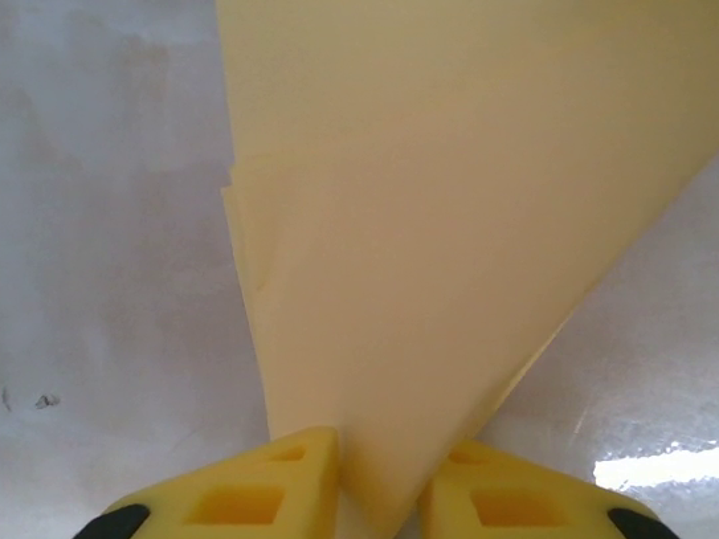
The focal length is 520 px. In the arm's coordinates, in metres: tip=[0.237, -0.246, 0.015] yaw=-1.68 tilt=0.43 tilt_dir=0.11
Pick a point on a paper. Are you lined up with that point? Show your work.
Paper: at (466, 119)
Going straight down, the gripper lands at: (378, 454)
Gap right in the image ≈ 0.015 m
Gap up in the image ≈ 0.059 m
Image right, in the arm's axes = (cos(yaw), sin(yaw)) = (cos(-1.68), sin(-1.68)) = (-0.109, -0.994)
Image up, in the arm's axes = (-sin(yaw), cos(yaw)) = (0.994, -0.109)
Move = gap right * image right + gap up * image up = 0.015 * (-0.109, -0.994) + 0.059 * (0.994, -0.109) = (0.057, -0.021) m
New position = tip + move = (0.237, -0.246) + (0.057, -0.021) = (0.294, -0.267) m
Length of the move = sqrt(0.057^2 + (-0.021)^2) = 0.061 m
Lined up (within 0.02 m)? 0.061 >= 0.02, so no
